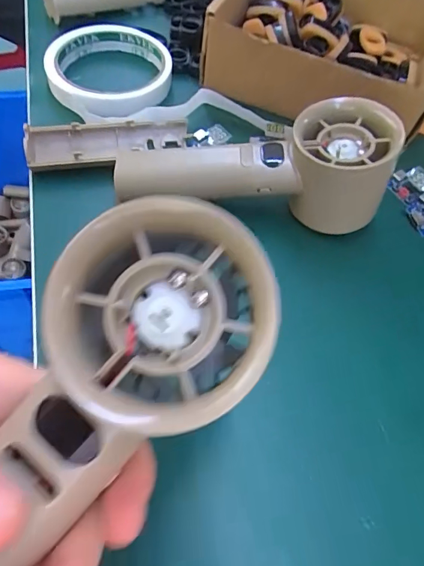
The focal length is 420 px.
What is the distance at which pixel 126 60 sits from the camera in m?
0.344

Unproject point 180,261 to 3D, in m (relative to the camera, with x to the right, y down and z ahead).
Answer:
(-0.008, -0.006, 0.112)

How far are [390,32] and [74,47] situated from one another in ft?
0.889

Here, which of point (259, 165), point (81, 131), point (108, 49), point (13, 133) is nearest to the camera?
point (259, 165)

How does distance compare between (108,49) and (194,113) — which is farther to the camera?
(108,49)

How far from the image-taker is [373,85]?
274 mm

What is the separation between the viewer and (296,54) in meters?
0.278

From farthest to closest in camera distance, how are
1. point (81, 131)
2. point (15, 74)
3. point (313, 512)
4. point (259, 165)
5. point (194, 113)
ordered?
point (15, 74)
point (194, 113)
point (81, 131)
point (259, 165)
point (313, 512)

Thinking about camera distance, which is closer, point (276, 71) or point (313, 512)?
point (313, 512)

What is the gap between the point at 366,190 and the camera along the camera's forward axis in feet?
0.734

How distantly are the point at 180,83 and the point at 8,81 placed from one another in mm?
1121

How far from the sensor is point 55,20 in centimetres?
34.7

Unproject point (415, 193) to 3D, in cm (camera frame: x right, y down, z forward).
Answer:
(13.6, -6.0, 28.1)

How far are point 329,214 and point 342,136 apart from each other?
45mm

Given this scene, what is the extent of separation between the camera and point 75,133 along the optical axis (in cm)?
27.5

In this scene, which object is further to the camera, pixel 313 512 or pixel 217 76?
pixel 217 76

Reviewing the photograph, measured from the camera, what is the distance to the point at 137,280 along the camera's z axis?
0.115 metres

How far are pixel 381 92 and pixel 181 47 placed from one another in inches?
6.51

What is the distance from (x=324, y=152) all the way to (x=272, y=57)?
99mm

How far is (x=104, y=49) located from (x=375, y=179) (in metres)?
0.249

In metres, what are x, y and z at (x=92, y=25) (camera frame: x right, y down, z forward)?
(-0.091, -0.197, 0.322)

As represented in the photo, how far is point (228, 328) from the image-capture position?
0.109 metres

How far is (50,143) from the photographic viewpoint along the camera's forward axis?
276 mm
